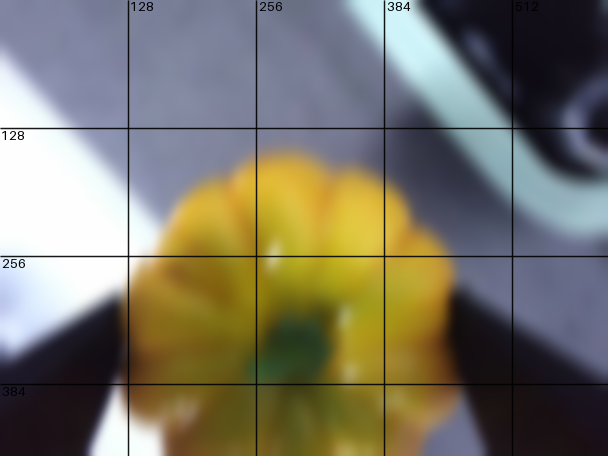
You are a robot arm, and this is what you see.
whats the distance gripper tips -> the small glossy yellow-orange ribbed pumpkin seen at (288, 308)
Around 2.1 cm, I'd say.
